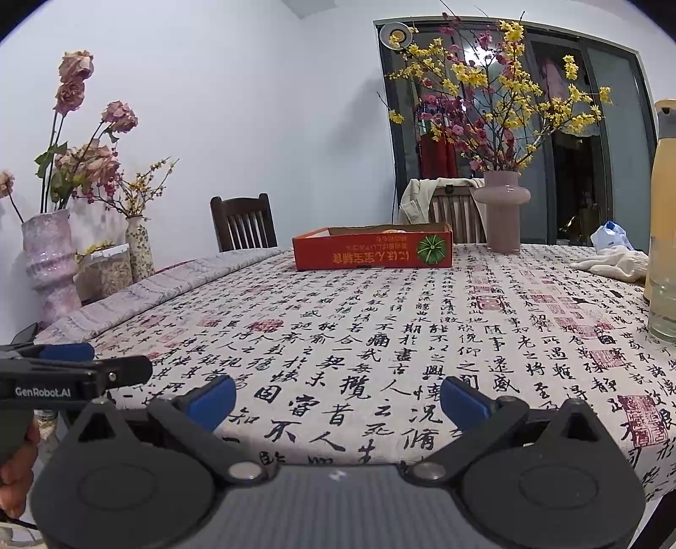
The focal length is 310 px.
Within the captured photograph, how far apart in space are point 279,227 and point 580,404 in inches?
67.59

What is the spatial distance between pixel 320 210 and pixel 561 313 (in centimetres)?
196.3

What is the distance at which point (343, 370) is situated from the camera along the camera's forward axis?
0.841ft

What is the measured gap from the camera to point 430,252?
0.568m

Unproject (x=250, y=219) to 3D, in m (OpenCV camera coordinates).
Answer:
(-0.411, -0.391, 1.372)

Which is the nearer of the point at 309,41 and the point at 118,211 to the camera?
the point at 118,211

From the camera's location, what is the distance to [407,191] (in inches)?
56.22

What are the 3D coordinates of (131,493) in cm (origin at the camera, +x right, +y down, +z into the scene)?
(-3.8, 3.5, 4.1)

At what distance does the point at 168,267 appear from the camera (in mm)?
932

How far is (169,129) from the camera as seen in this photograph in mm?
872

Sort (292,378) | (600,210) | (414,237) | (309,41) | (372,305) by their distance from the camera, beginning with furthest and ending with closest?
(600,210) > (309,41) > (414,237) > (372,305) > (292,378)

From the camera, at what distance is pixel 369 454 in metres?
0.163

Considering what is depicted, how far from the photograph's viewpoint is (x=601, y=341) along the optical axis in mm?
232

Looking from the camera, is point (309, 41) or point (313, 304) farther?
point (309, 41)

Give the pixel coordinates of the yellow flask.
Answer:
(664, 178)

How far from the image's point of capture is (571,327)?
271mm

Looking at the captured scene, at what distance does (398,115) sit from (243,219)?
848 millimetres

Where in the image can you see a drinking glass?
[663,292]

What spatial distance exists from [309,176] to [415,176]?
2.428ft
